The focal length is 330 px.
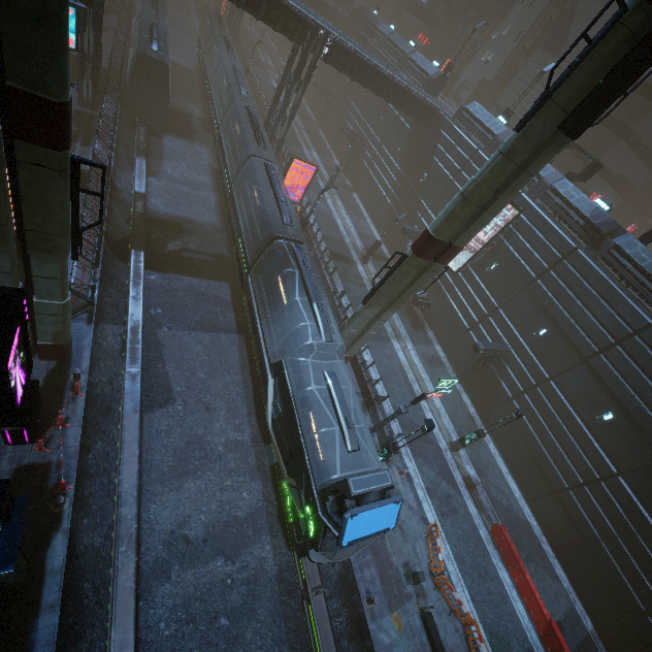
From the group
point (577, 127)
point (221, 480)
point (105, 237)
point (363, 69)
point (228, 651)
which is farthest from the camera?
point (363, 69)

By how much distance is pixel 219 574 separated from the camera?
12603 mm

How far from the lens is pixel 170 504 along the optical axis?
43.1 ft

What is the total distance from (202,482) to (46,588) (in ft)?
18.0

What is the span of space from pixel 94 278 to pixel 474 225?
17.7 meters

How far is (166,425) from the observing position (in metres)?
14.8

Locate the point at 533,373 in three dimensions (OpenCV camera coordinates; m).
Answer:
(14.01, 3.23, 22.25)

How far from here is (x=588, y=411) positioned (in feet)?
64.9

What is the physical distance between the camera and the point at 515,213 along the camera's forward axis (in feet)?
79.3

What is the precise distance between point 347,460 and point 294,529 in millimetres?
3482

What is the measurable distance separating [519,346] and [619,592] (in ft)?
46.7

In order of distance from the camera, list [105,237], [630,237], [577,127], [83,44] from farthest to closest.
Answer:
1. [83,44]
2. [630,237]
3. [105,237]
4. [577,127]

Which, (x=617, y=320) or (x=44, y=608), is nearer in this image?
(x=44, y=608)

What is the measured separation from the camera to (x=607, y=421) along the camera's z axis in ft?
62.4

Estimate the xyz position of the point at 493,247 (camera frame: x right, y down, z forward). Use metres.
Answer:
(12.97, -6.11, 25.55)

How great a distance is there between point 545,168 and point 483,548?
2500 centimetres

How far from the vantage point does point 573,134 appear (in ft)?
34.8

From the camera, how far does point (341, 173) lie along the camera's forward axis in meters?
42.2

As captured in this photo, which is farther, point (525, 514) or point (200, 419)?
point (525, 514)

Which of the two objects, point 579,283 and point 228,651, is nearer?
point 228,651

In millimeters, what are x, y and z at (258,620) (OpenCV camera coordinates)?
(-2529, 11025, 12362)

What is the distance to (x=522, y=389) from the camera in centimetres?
2283

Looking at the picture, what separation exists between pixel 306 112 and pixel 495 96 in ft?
85.9
